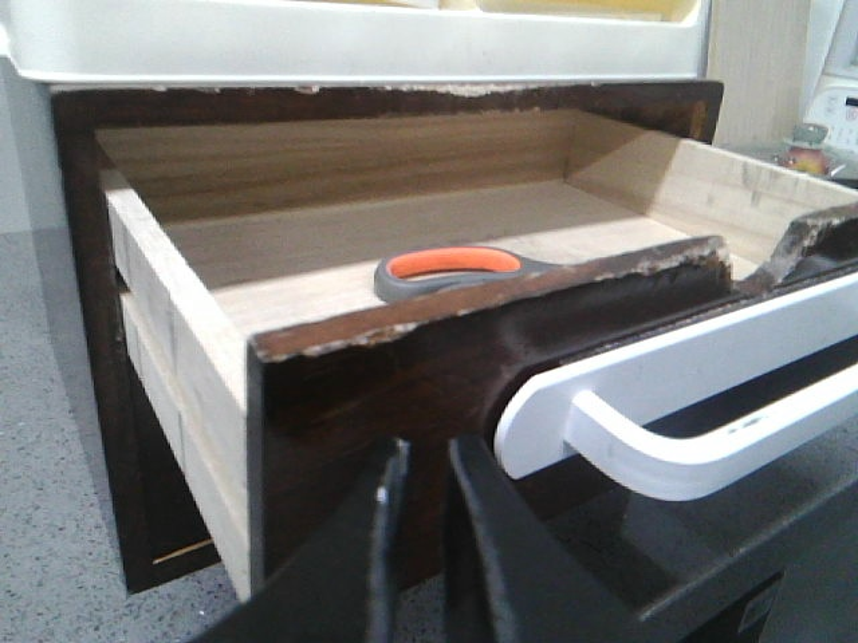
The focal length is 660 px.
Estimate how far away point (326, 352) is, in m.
0.117
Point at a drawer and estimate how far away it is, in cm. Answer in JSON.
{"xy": [251, 228], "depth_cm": 33.4}
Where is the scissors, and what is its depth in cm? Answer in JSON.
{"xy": [418, 273], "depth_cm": 30.2}
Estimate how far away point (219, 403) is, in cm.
14.2
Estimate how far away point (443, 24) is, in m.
0.274
